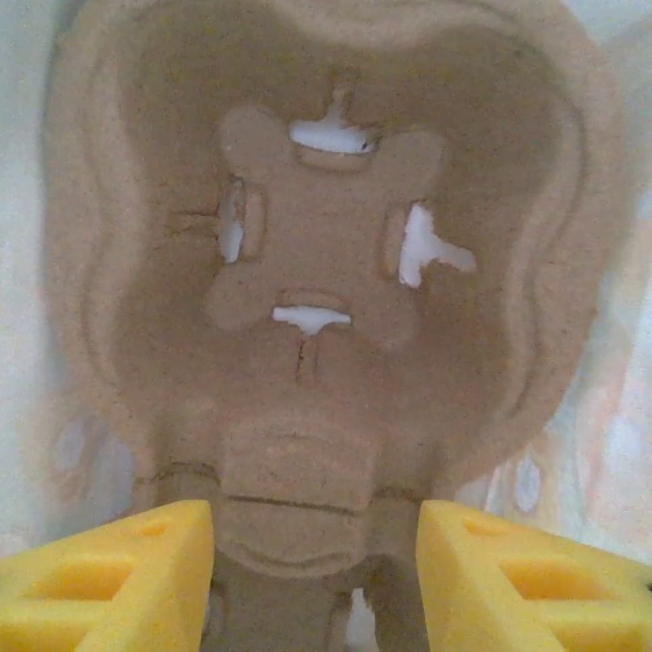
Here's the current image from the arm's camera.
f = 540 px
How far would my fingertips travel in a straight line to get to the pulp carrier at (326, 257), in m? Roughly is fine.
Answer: 0.06 m
